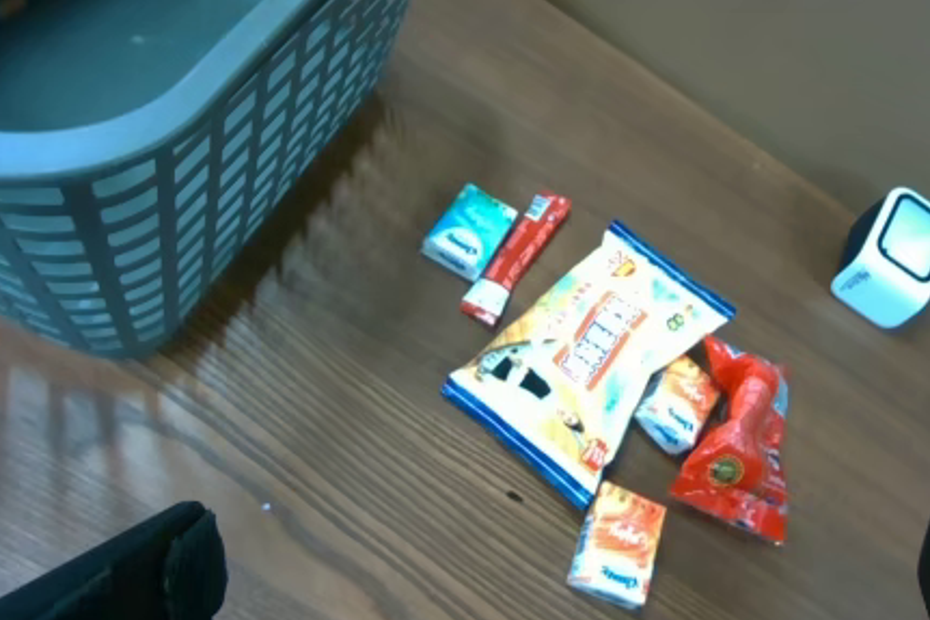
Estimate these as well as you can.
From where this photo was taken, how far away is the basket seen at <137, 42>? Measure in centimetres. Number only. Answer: 54.8
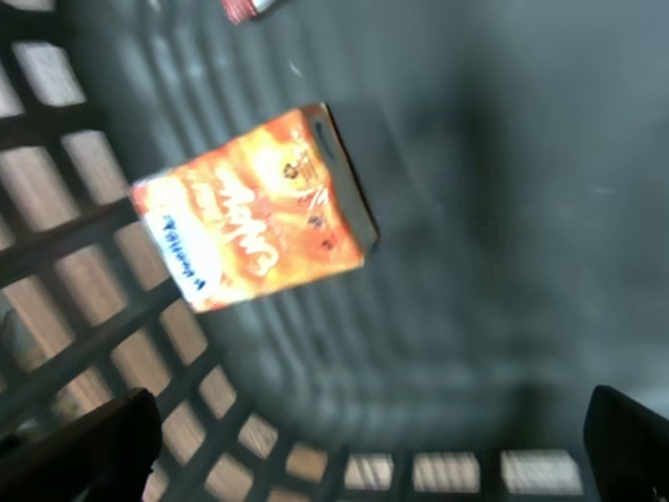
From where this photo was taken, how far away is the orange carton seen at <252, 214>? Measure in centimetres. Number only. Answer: 14.9
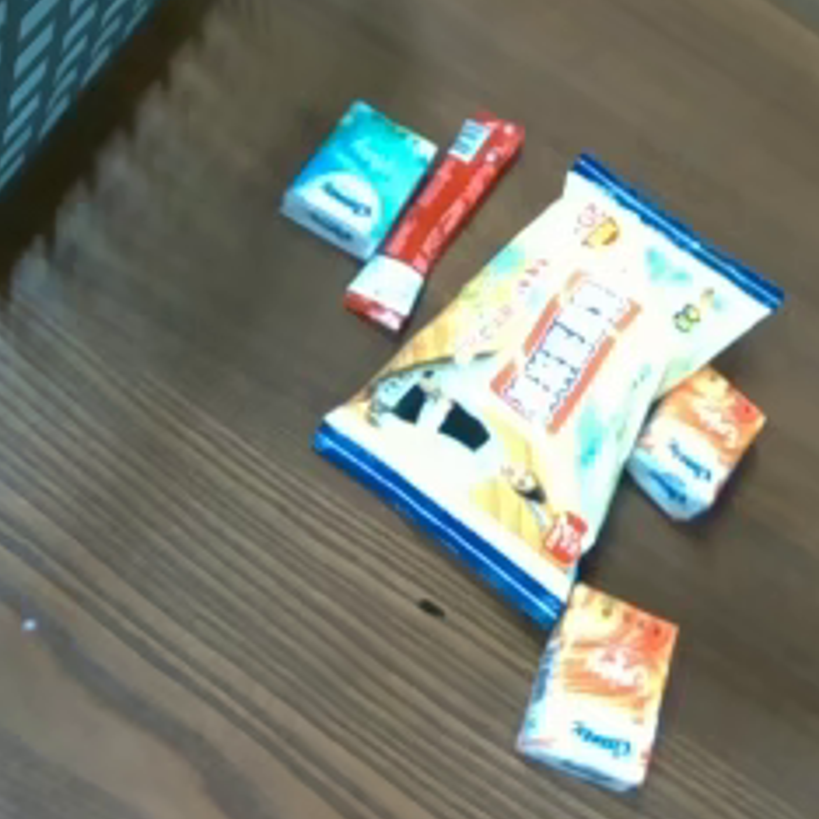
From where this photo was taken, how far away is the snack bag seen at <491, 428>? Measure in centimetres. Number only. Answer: 53.8
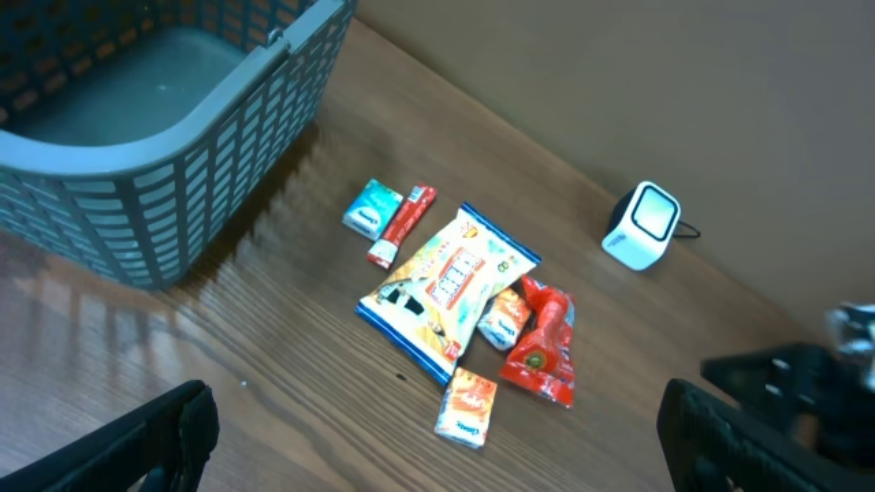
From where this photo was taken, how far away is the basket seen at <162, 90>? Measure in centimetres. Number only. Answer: 54.7
